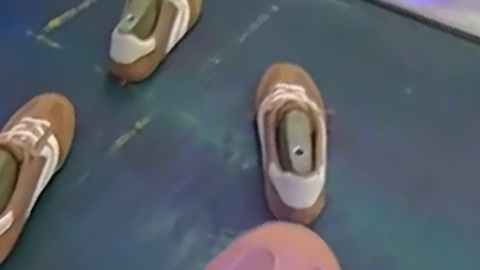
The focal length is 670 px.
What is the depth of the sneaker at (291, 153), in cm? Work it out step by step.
Opposite edges: (285, 62), (301, 224)
Actual size parallel to the image plane: about 20.9 cm
Size in the image = sqrt((301 - 285)^2 + (224 - 62)^2) = 163 px
Depth = focal length * actual size / size in the image = 670 * 20.9 / 163 = 85.9 cm
